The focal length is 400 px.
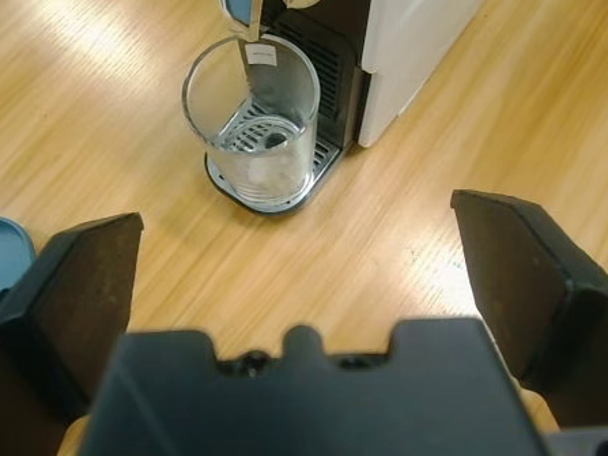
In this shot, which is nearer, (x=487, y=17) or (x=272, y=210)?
(x=272, y=210)

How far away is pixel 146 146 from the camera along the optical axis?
12.84 inches

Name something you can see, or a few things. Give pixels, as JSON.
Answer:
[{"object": "glass", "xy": [253, 119]}]

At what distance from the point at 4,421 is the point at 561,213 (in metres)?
0.340

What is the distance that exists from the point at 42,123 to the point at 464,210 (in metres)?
0.351

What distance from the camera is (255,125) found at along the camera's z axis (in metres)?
0.296

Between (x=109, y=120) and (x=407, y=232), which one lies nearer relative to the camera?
(x=407, y=232)

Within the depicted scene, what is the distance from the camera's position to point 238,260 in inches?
11.64

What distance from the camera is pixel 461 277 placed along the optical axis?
11.38 inches

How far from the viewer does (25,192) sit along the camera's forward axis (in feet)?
1.037

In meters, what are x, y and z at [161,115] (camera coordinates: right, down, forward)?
(-0.118, -0.093, 0.335)

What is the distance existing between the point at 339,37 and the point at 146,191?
19.1 cm

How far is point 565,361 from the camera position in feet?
0.264

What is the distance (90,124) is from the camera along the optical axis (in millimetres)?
334

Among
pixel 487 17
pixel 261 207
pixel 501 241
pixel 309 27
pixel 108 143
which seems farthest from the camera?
pixel 487 17

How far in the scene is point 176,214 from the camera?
12.12 inches

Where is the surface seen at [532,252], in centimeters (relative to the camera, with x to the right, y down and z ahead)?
(4.8, 0.5, 8.5)

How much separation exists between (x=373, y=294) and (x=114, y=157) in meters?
0.229
